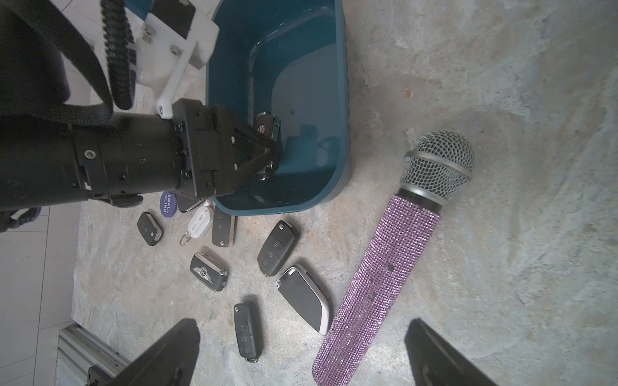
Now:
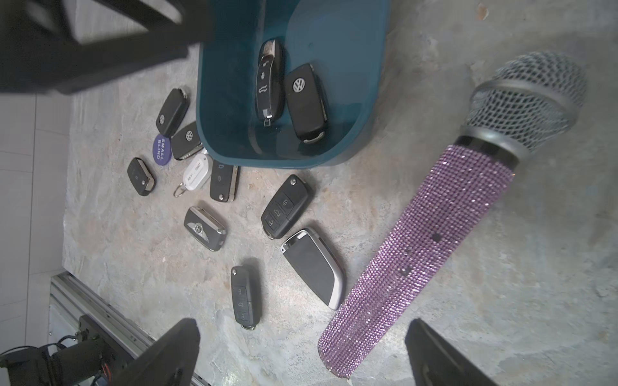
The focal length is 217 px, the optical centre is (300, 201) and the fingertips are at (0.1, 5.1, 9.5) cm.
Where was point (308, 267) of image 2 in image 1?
[299, 299]
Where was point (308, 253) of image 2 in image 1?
[298, 287]
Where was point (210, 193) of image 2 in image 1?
[212, 239]
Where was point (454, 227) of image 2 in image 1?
[402, 258]
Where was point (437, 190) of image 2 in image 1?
[387, 231]
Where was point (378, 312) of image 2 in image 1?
[356, 333]
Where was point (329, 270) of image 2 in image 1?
[316, 300]
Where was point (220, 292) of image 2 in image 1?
[224, 330]
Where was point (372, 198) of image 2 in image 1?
[346, 236]
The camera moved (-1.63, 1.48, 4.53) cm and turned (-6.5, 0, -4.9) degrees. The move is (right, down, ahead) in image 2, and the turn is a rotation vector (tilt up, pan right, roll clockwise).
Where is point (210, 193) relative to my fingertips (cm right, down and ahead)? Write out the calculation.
In image 1: (212, 239)
Lens distortion: small, but non-square pixels can throw off triangulation
Depth ≈ 27.5 cm
Right of the camera = (x - centre x) * depth / focal length = (210 - 300) * 27.5 / 217 = -11.4 cm
Down from the camera = (y - centre y) * depth / focal length = (193 - 201) * 27.5 / 217 = -1.0 cm
From the fingertips = (right, down, depth) - fingertips = (-11.4, -1.0, 27.5) - (0.1, 5.1, 9.5) = (-11.5, -6.1, 18.0) cm
Between the fingers? no
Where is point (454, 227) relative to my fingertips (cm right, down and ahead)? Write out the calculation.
In image 1: (402, 258)
Lens distortion: small
Corrected for the turn = (402, 258) rotated by (6.5, 0, 4.9) degrees = (395, 241)
Disparity in x = 395 - 454 = -59 px
Pixels from centre = 395 - 300 = 95 px
Depth = (focal length * move right - pixels from centre * move ahead) / disparity = (217 * (-1.63) - 95 * 4.53) / (-59) = (-353.71 - 430.35) / (-59) = -784.06 / (-59) = 13.3 cm
Right of the camera = (x - centre x) * depth / focal length = (454 - 300) * 13.3 / 217 = 9.4 cm
Down from the camera = (y - centre y) * depth / focal length = (227 - 201) * 13.3 / 217 = 1.6 cm
From the fingertips = (right, down, depth) - fingertips = (9.4, 1.6, 13.3) - (0.1, 5.1, 9.5) = (9.3, -3.5, 3.8) cm
Between the fingers? no
